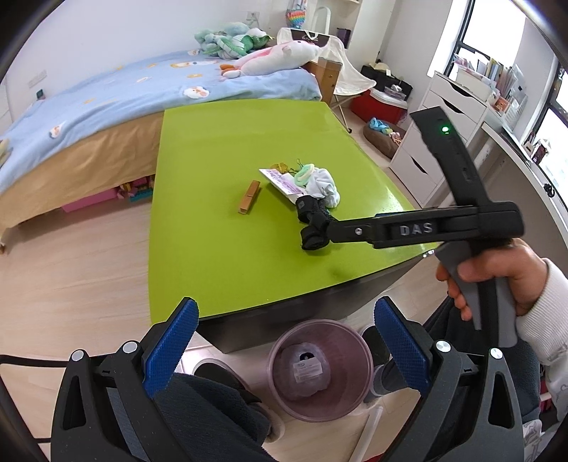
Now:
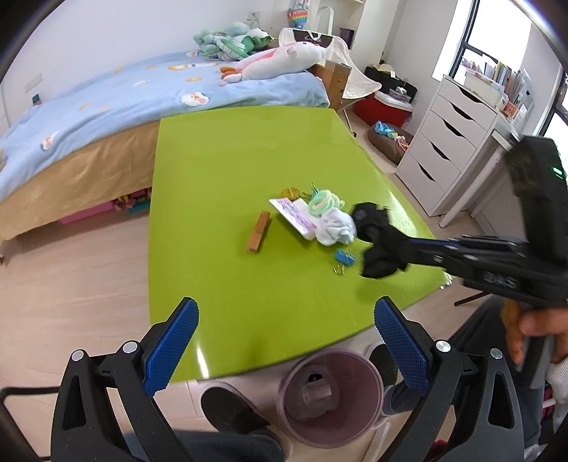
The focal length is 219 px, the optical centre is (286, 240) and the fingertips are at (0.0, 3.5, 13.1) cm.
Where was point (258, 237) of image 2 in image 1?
[248, 199]
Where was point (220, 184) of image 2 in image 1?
[217, 161]
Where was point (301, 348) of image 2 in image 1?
[283, 296]
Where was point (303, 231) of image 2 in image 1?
[289, 193]
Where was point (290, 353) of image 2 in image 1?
[273, 298]
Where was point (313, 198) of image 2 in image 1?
[299, 171]
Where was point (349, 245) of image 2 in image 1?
[334, 209]
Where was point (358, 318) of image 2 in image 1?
[340, 274]
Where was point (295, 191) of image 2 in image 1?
[283, 166]
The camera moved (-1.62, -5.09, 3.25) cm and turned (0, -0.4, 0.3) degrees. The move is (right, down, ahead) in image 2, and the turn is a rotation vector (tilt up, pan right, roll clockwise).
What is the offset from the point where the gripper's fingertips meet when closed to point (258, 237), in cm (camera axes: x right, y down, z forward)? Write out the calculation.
Match in image 1: (248, 199)
Lens distortion: small
With the camera's turn undone = (248, 199) rotated by (0, 0.4, -0.3) degrees = (249, 199)
Shift in y = 199 − 237 = -38 px
Pixels from centre = 199 − 240 = -41 px
Depth = (focal length × move down − pixels from centre × move ahead) ÷ shift = (219 × (-5.09) − (-41) × 3.25) ÷ (-38) = (-1114.71 − (-133.25)) ÷ (-38) = -981.46 ÷ (-38) = 25.8 cm
Right of the camera = (x − centre x) × depth ÷ focal length = (258 − 286) × 25.8 ÷ 219 = -3.3 cm
Down from the camera = (y − centre y) × depth ÷ focal length = (237 − 240) × 25.8 ÷ 219 = -0.4 cm
From the fingertips = (right, down, depth) − fingertips = (-3.3, -0.4, 25.8) − (0.0, 3.5, 13.1) = (-3.3, -3.9, 12.7) cm
If I closed now, would that point be between the fingertips? no
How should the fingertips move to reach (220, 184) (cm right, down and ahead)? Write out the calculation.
Match in image 1: (217, 161)
Lens distortion: too large to triangulate
Estimated depth ≈ 32.7 cm
Right of the camera ≈ -10.4 cm
Down from the camera ≈ -8.9 cm
From the fingertips = (right, down, depth) − fingertips = (-10.4, -8.9, 32.7) − (0.0, 3.5, 13.1) = (-10.4, -12.4, 19.6) cm
If I closed now, would that point be between the fingertips? no
